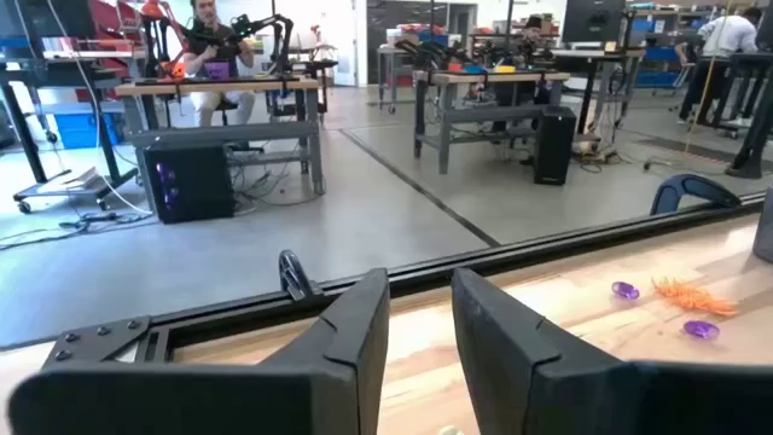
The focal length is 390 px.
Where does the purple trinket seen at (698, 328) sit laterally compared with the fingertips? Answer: Close to 25.7 cm right.
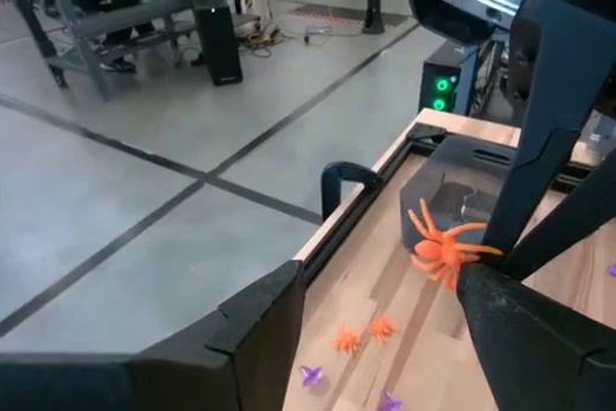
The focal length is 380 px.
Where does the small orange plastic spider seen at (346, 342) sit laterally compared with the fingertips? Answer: Close to 1.8 cm left.
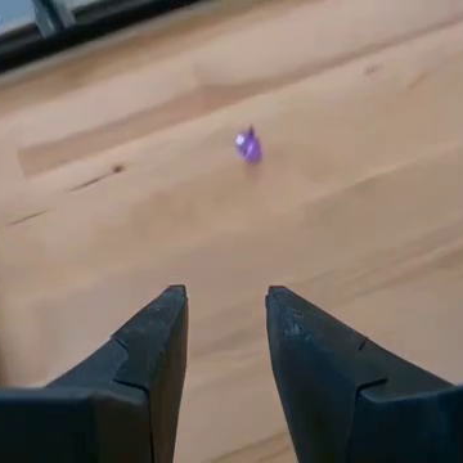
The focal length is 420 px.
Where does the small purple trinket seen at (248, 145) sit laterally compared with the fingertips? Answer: Close to 2.8 cm right.
